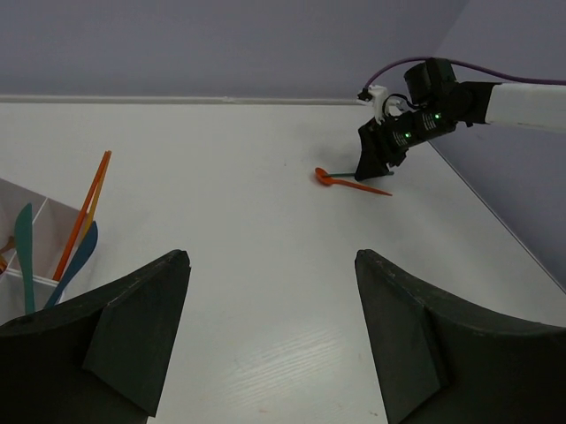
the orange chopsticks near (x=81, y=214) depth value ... 15 inches
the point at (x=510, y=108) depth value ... 18 inches
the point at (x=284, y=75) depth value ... 31 inches
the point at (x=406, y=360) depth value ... 3 inches
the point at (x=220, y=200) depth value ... 22 inches
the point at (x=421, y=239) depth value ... 26 inches
